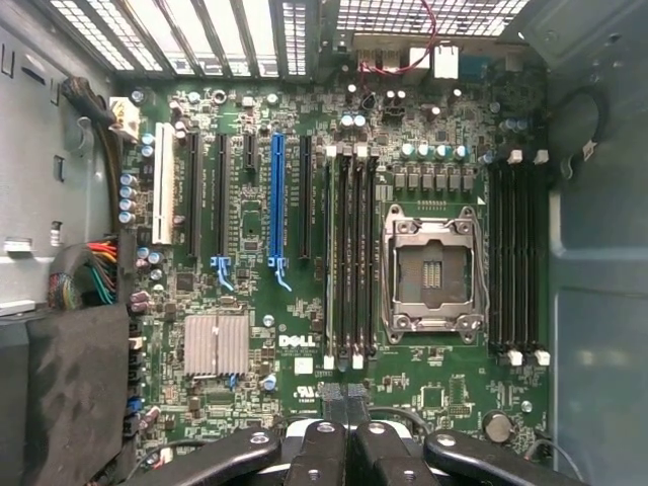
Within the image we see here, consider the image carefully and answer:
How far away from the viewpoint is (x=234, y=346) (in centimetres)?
28.6

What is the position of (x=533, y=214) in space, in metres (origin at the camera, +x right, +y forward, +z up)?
(0.162, 0.305, 0.026)

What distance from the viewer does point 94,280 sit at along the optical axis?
255 mm

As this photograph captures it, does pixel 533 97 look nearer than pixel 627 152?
No

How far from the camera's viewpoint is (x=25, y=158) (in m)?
0.206

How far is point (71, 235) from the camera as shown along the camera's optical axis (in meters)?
0.246

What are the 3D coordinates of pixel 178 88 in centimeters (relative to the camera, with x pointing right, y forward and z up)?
(-10.9, 29.8, 12.0)

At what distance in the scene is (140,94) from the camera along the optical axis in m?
0.296

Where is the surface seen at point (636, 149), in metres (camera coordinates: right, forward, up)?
(0.183, 0.230, 0.057)

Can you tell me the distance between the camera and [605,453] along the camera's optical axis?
0.809ft

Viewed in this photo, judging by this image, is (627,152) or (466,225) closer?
(627,152)

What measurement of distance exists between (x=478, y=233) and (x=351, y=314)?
0.114m

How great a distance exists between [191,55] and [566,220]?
29.1 cm

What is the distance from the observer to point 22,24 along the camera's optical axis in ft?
0.663

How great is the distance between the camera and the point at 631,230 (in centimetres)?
23.3

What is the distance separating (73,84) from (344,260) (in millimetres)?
205

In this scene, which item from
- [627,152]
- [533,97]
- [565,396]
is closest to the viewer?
[627,152]

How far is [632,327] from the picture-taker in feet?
0.748

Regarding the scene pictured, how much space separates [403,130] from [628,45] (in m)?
0.140

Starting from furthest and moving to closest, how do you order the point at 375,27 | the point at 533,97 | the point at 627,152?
the point at 533,97
the point at 375,27
the point at 627,152

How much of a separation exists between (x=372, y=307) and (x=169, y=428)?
0.172 metres

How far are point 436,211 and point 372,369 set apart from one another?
0.421 feet
